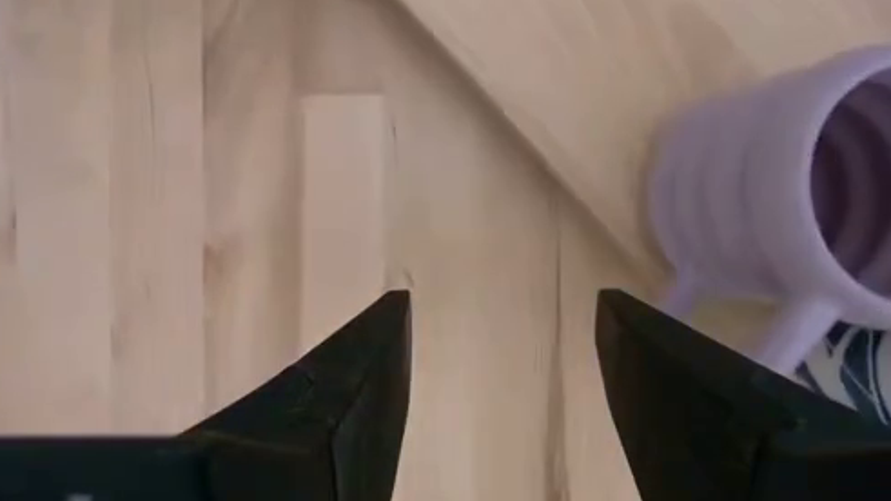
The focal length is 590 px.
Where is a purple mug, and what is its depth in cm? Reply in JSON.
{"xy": [844, 186], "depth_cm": 23.9}
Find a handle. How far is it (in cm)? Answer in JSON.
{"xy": [808, 316], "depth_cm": 17.3}
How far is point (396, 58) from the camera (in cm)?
30.6
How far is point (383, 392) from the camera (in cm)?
8.1
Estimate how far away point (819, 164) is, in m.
0.247
